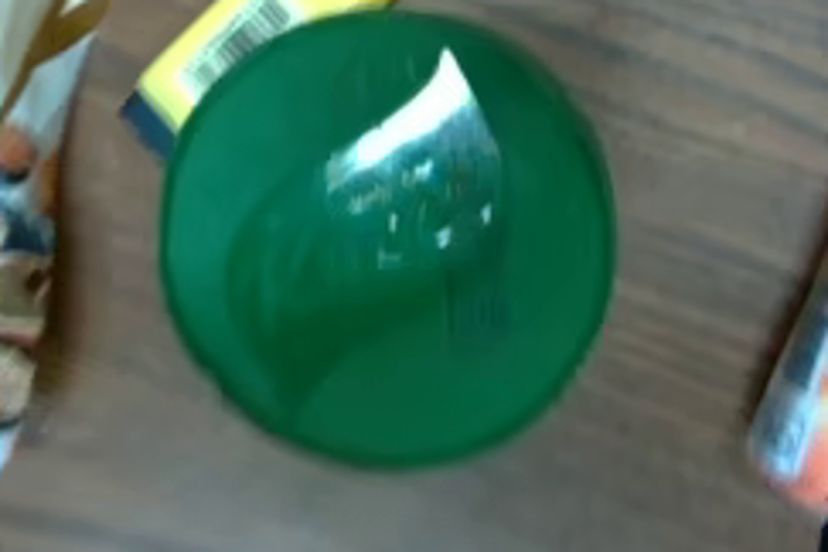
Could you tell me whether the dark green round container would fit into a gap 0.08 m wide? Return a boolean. True
